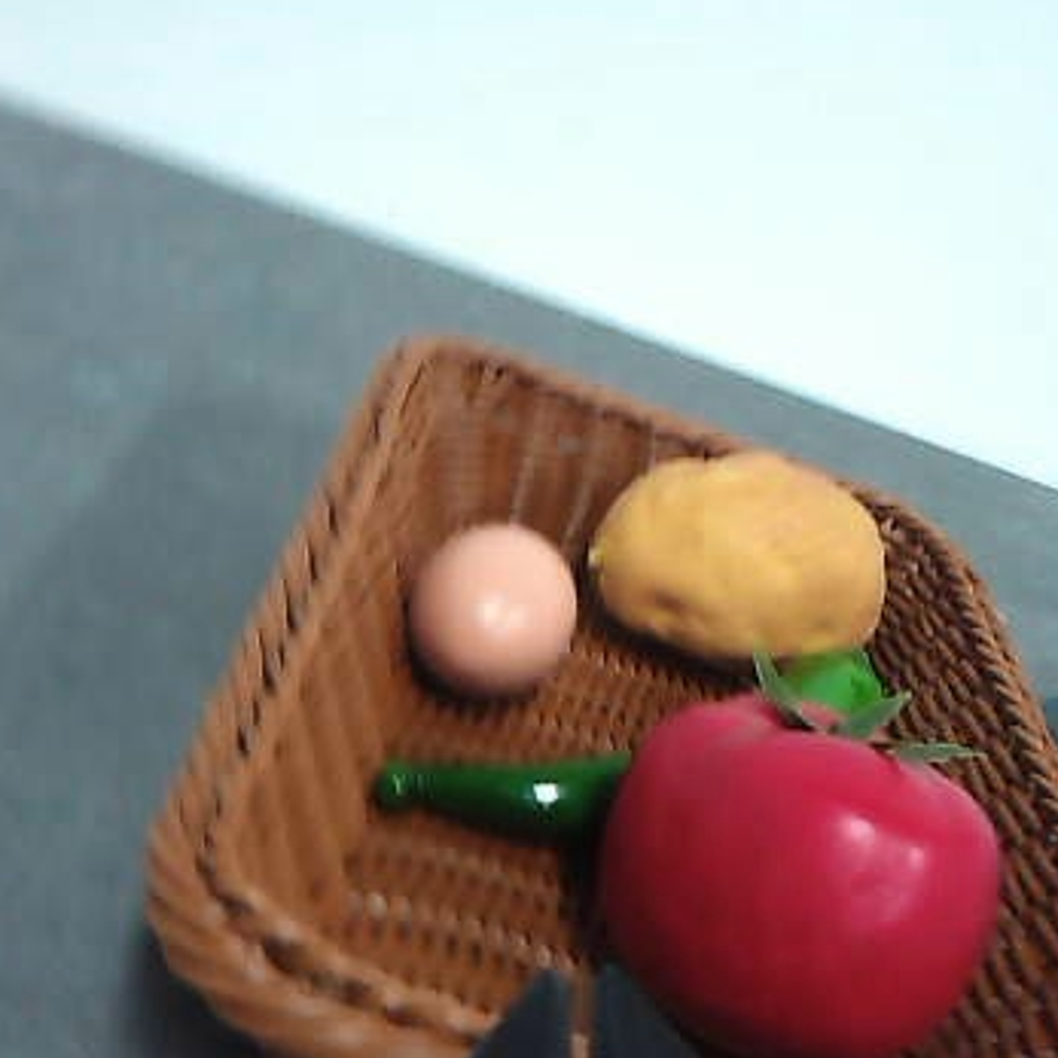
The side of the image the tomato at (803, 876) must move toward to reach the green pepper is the left.
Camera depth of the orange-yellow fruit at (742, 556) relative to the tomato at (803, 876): farther.
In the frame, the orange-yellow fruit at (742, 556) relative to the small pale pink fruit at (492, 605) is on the right.
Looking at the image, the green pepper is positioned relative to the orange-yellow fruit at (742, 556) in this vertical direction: down.
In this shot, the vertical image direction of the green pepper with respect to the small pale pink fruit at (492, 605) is down.
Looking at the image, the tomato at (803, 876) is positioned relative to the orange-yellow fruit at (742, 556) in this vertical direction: down.
